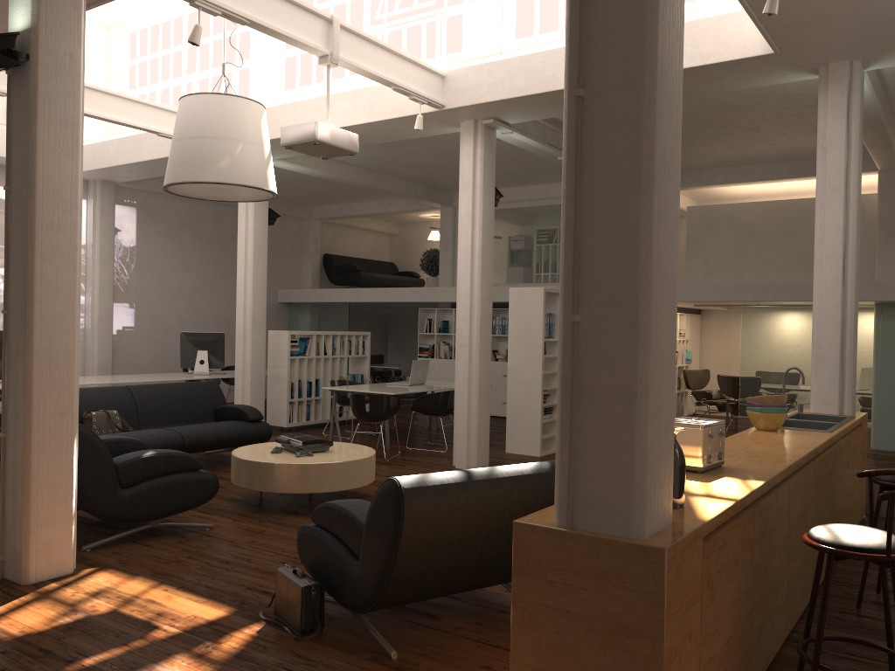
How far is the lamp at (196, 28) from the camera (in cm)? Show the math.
Opposite edges: (200, 10), (190, 44)
Real size ≈ 33.8 cm
Apparent size = √((200 − 190)² + (44 − 10)²) = 35 px
Focal length ≈ 780 px
Distance from the camera = focal length × real size / apparent size = 780 × 33.8 / 35 = 753.3 cm
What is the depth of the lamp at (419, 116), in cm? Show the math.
Opposite edges: (419, 103), (419, 130)
Real size ≈ 35.6 cm
Apparent size = 130 − 103 = 27 px
Distance from the camera = focal length × real size / apparent size = 780 × 35.6 / 27 = 1028.4 cm
